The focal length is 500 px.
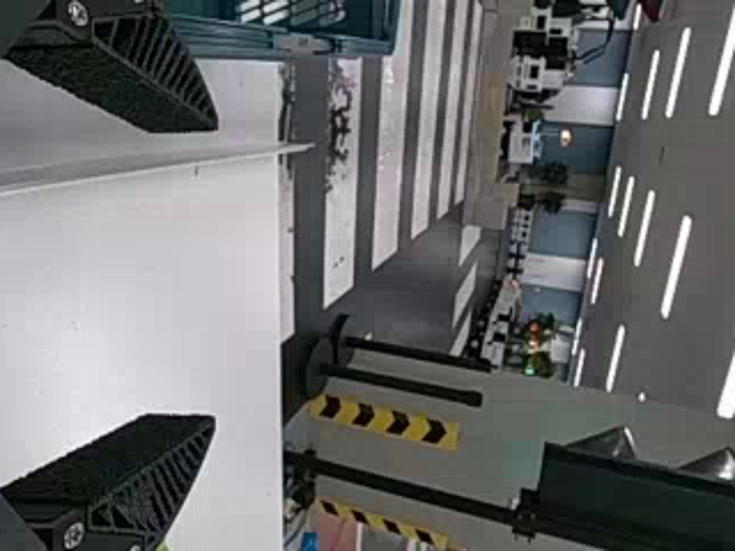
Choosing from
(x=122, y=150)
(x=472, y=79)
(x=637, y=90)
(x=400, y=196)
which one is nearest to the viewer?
(x=122, y=150)

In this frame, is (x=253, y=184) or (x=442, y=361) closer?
(x=253, y=184)

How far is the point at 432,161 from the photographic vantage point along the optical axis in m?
4.455

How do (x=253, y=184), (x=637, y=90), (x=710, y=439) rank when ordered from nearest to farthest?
(x=253, y=184), (x=710, y=439), (x=637, y=90)

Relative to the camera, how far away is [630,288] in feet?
26.879

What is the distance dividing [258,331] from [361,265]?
99.84 inches

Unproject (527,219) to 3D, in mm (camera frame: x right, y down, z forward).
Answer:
(4724, -1661, 14388)

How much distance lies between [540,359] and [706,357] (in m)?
6.185

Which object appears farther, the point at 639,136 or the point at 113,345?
the point at 639,136

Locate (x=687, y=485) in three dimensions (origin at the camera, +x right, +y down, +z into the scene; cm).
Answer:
(100.3, 65.9, 148.0)

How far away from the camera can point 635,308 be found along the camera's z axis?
24.822 ft

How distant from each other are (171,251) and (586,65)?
15.227 m

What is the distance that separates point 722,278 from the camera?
13.946 feet

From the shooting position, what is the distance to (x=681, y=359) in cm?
502.0

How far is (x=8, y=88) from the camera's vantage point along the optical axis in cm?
30.2

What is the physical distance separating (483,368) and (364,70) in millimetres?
1772

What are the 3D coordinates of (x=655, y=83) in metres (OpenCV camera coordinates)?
(5.300, -3.533, 8.722)

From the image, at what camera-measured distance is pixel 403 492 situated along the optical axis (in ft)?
5.527

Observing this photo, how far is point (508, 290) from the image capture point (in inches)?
509.37

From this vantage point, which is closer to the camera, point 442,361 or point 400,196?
point 442,361

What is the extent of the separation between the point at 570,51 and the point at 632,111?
3.058 m

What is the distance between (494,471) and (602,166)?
1312.5 cm

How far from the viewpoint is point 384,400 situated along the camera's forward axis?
2720 millimetres
